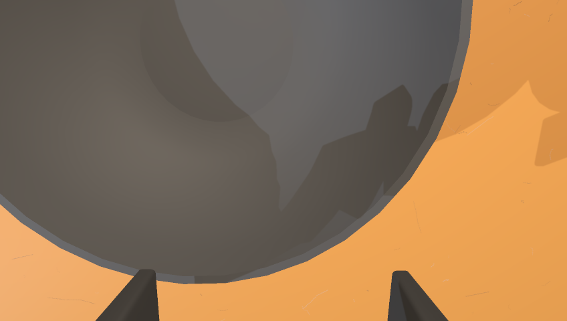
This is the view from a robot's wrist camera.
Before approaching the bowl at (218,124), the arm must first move 1.0 inches to the left and 1.8 inches up.
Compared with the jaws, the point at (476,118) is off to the right.
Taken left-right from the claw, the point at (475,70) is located 3.5 inches to the right.
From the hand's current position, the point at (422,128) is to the right.
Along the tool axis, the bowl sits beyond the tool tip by 2.4 inches.
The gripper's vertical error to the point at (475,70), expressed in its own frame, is 2.8 inches up.
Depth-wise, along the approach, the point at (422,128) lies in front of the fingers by 0.4 inches.
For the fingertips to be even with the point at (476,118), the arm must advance 2.4 inches.
